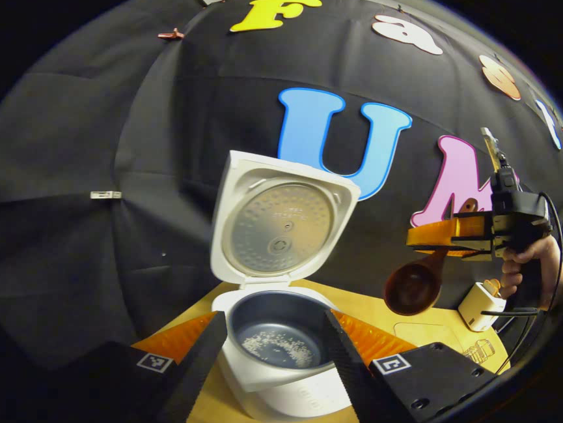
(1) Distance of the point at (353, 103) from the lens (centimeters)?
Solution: ~42.9 centimeters
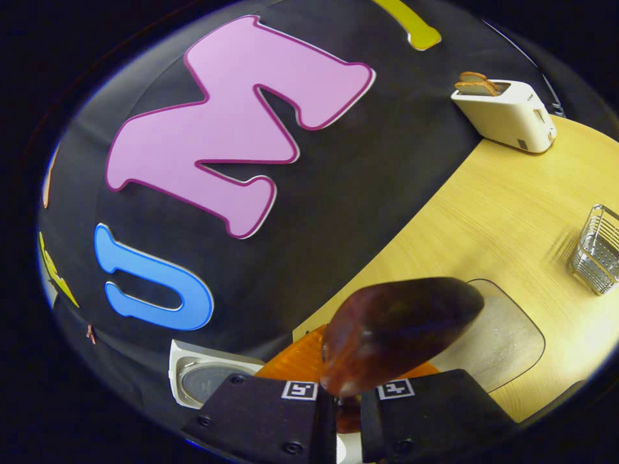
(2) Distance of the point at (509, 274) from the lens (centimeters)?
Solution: ~21.5 centimeters
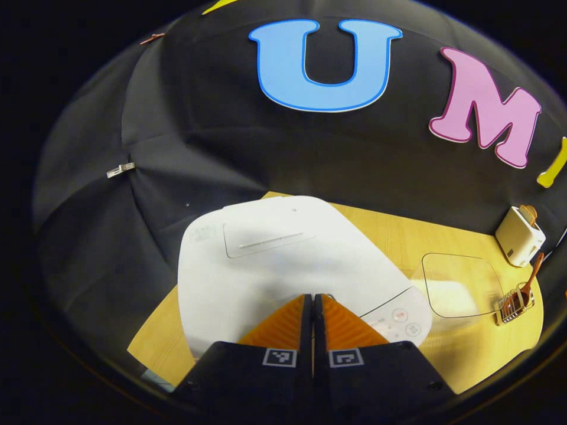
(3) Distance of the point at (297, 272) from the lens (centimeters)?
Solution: ~18.2 centimeters
